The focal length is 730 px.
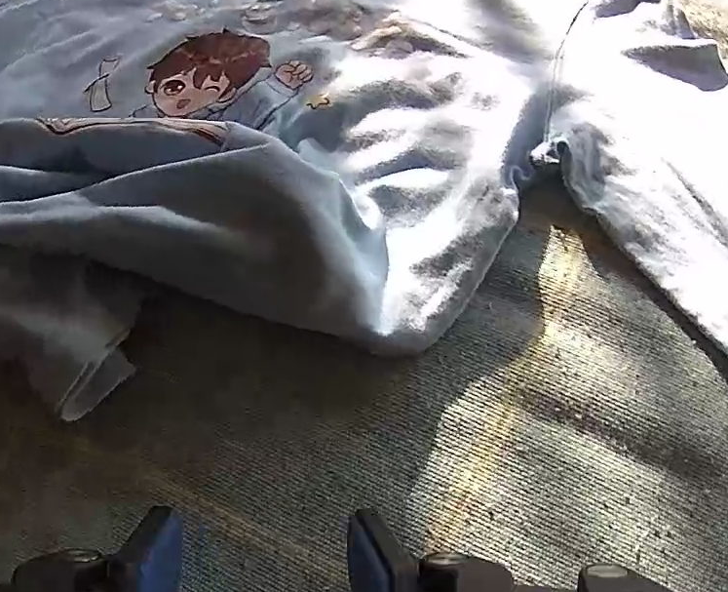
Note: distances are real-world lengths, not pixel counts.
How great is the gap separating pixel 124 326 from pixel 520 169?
0.16 metres

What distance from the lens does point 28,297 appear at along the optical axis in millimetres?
235

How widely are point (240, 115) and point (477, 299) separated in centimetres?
13.6

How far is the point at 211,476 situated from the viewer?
0.24m

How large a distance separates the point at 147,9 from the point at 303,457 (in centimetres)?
29.0

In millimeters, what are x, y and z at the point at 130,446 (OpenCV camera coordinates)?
(-83, 53, 244)

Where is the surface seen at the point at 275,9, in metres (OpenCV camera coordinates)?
(-0.044, -0.154, 0.367)

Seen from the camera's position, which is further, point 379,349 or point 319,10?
point 319,10

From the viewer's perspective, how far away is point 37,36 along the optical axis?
0.38 m

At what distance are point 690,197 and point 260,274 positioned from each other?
0.586 ft

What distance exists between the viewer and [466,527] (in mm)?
221

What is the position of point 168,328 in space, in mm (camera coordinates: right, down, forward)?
(-74, 12, 268)

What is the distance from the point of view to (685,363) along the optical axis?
0.799 feet

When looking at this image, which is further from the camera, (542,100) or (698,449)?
(542,100)

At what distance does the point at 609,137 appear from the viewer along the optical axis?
0.961 ft

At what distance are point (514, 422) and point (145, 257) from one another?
0.14 meters

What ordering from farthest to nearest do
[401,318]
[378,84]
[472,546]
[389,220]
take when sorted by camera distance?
1. [378,84]
2. [389,220]
3. [401,318]
4. [472,546]

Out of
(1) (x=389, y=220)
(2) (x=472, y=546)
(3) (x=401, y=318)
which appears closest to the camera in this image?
(2) (x=472, y=546)

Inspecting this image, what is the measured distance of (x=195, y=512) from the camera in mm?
230

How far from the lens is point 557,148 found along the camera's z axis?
0.28 metres

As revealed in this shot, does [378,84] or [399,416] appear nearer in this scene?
[399,416]

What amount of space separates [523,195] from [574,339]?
65 millimetres

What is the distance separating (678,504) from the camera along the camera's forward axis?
221mm
